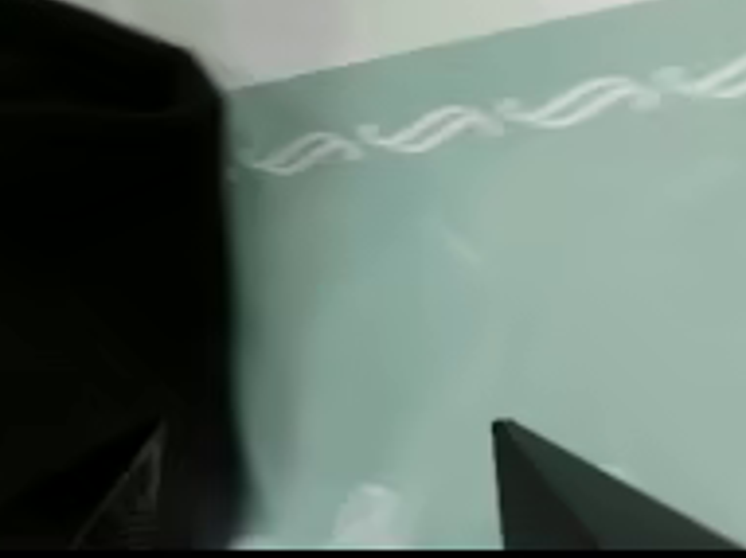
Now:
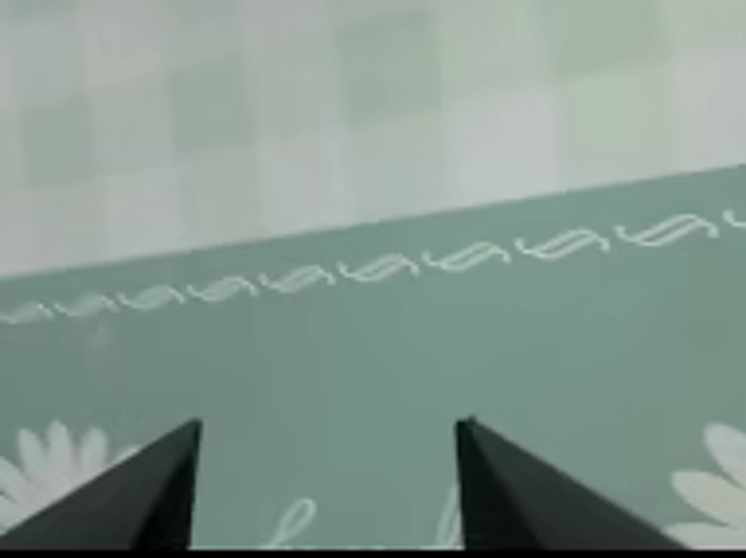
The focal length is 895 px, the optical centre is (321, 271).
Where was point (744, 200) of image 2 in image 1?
out of view
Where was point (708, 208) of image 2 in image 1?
out of view
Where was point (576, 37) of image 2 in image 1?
out of view
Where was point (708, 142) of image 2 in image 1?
out of view
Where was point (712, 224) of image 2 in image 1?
out of view
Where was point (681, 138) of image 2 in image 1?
out of view
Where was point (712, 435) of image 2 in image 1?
out of view
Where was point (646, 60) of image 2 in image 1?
out of view
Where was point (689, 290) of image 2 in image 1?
out of view
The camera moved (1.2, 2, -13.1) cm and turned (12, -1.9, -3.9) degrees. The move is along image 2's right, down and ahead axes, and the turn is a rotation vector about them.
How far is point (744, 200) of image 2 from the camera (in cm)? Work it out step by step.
In image 1: out of view, so can't triangulate
Depth by eye ≈ 29.9 cm
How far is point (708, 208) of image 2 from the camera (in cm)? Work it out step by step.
In image 1: out of view, so can't triangulate
Depth by eye ≈ 30.4 cm
